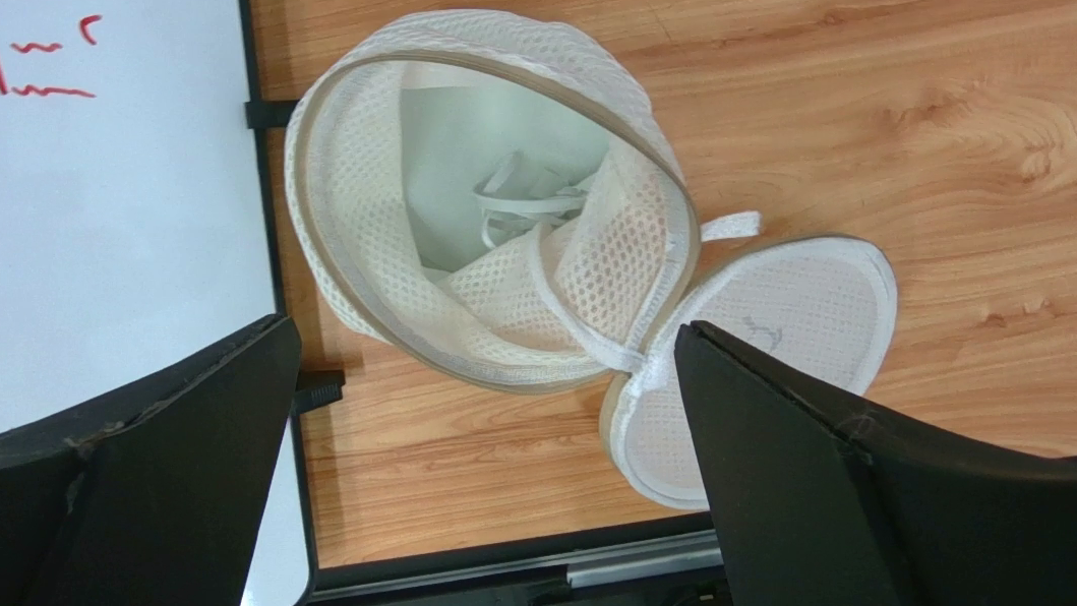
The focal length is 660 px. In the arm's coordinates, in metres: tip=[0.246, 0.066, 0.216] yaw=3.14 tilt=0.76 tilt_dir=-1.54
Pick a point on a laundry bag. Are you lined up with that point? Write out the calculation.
Laundry bag: at (487, 230)
Going straight down, the gripper lands at: (499, 255)
Offset right in the image: about -0.007 m
Offset up in the image: about 0.008 m
Image right, in the arm's axes = (cos(yaw), sin(yaw)) = (cos(3.14), sin(3.14)) = (-1.000, 0.002)
Image up, in the arm's axes = (-sin(yaw), cos(yaw)) = (-0.002, -1.000)
Move = offset right * image right + offset up * image up = -0.007 * (-1.000, 0.002) + 0.008 * (-0.002, -1.000) = (0.007, -0.008) m
New position = tip + move = (0.246, 0.066) + (0.007, -0.008) = (0.253, 0.058) m
Length of the move = sqrt(0.007^2 + (-0.008)^2) = 0.011 m
Lined up (within 0.02 m)? 0.011 < 0.02, so yes
